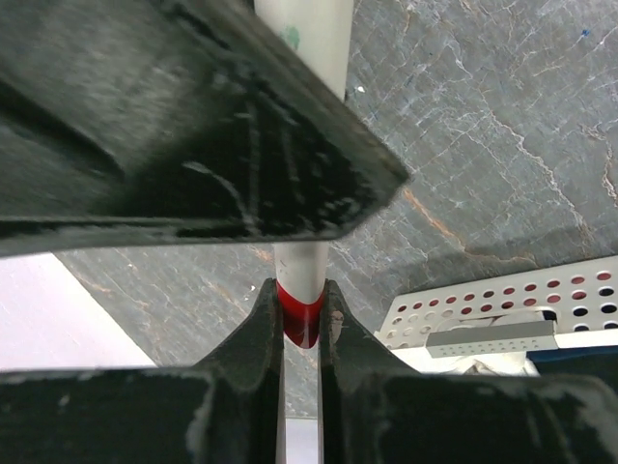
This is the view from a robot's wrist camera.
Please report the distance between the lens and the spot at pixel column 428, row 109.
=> Its depth is about 27.4cm.
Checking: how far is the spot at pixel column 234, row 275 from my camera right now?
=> 46.2cm from the camera.
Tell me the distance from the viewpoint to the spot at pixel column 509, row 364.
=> The depth is 27.8cm.
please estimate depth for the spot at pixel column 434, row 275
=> Roughly 35.1cm.
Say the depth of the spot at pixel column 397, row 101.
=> Estimated at 27.9cm.
